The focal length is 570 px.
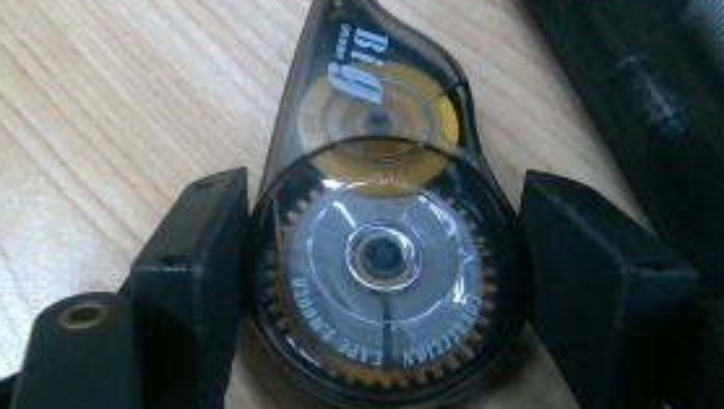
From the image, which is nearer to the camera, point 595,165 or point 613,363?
point 613,363

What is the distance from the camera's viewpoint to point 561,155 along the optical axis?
126 mm

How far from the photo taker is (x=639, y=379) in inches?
3.00

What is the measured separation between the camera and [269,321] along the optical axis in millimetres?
84

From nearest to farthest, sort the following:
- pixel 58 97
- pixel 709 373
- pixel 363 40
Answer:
pixel 709 373 < pixel 363 40 < pixel 58 97

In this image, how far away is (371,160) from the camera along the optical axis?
0.289 ft

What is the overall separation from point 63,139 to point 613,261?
0.352ft

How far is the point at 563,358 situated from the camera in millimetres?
88

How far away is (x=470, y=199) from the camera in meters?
0.089

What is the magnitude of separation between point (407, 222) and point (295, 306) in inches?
0.82

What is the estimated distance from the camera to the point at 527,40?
138mm

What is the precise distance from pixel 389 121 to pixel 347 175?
12mm

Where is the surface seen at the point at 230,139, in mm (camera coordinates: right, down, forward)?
(-28, -14, 120)

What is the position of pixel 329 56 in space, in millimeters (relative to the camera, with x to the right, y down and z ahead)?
(-6, -25, 96)

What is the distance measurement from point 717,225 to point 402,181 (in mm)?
70

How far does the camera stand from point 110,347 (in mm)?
62

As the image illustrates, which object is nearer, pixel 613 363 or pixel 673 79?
pixel 613 363

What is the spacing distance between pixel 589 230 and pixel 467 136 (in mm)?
25

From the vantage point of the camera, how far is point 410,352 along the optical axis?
0.083m

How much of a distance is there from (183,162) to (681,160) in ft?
0.337

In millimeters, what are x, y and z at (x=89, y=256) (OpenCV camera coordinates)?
(-53, 10, 108)

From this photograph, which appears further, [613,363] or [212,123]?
[212,123]

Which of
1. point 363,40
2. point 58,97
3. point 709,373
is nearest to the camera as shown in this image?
point 709,373
